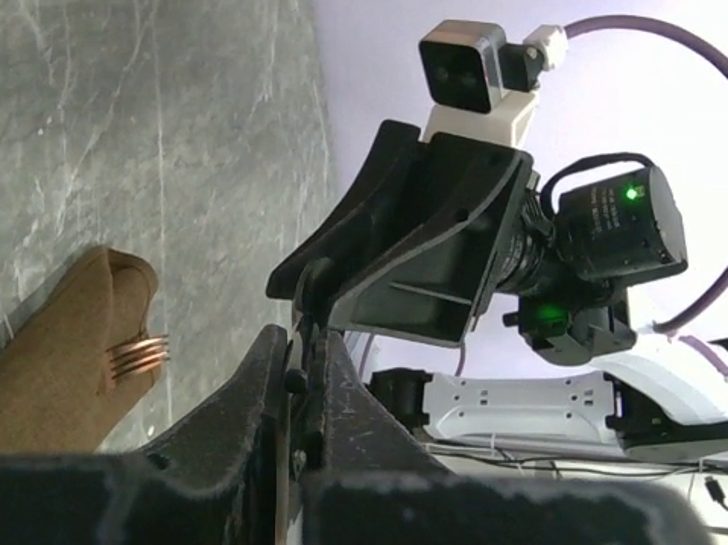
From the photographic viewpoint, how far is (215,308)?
571 mm

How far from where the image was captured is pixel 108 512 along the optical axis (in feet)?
0.105

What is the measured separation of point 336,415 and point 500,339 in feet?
3.125

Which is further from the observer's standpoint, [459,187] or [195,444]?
[459,187]

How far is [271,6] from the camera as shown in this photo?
0.693 meters

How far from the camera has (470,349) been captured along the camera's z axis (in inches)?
40.91

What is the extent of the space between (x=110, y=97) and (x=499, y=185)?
0.278 metres

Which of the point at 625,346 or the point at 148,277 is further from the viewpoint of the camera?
the point at 625,346

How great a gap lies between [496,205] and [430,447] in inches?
18.95

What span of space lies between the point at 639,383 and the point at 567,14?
1.598ft

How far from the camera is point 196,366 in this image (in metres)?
0.543

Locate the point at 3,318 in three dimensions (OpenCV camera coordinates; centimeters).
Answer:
(-19.6, 2.5, 34.7)

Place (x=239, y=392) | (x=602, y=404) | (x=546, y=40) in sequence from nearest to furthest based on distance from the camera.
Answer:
(x=239, y=392), (x=546, y=40), (x=602, y=404)

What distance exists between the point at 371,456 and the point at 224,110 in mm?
555

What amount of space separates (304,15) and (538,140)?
0.343 meters

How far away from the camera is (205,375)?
55.8cm

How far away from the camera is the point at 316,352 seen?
0.123m

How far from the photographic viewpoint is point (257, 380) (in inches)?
4.18

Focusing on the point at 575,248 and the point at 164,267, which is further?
the point at 164,267

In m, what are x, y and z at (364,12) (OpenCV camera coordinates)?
(-0.001, -0.343, 0.861)

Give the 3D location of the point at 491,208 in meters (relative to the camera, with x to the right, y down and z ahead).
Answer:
(0.060, -0.030, 0.315)

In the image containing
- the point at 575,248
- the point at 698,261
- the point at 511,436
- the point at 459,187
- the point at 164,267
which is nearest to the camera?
the point at 459,187

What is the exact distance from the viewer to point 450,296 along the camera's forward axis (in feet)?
1.034
